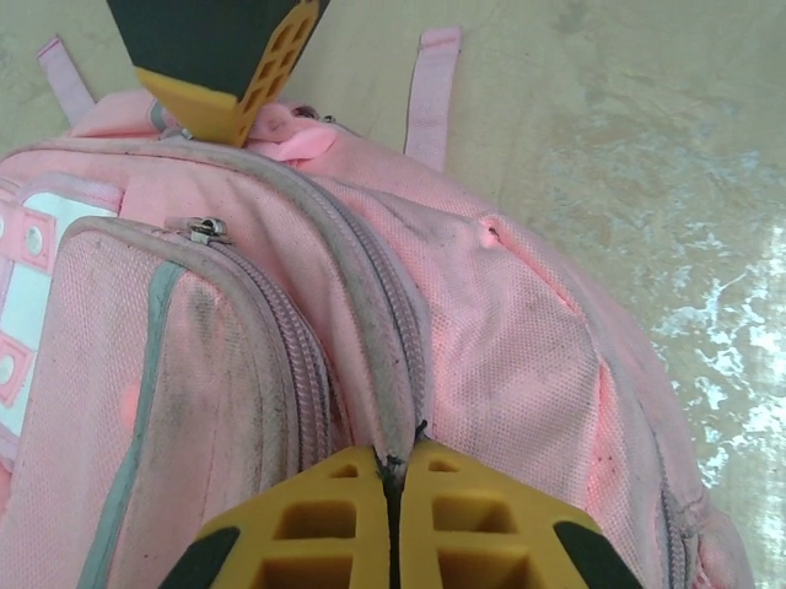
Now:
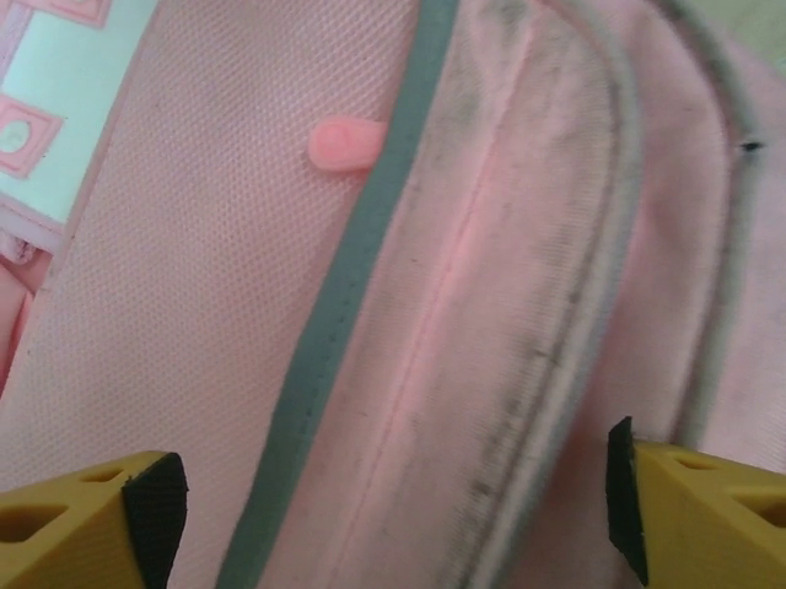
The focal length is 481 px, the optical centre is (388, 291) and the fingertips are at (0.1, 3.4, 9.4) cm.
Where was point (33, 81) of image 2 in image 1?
[18, 321]
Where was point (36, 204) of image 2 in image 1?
[15, 429]
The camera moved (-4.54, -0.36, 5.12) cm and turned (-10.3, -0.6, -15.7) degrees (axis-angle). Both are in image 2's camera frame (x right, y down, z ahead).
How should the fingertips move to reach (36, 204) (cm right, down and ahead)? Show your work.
Same point in image 1: (15, 429)
Lens distortion: too large to triangulate
Estimated depth ~ 15.6 cm
Right of the camera ~ -11.6 cm
Down from the camera ~ -2.9 cm
From the fingertips = (right, down, depth) - fingertips = (-11.6, -2.9, 15.6) - (0.1, 3.4, 9.4) = (-11.7, -6.3, 6.2) cm
Between the fingers? no
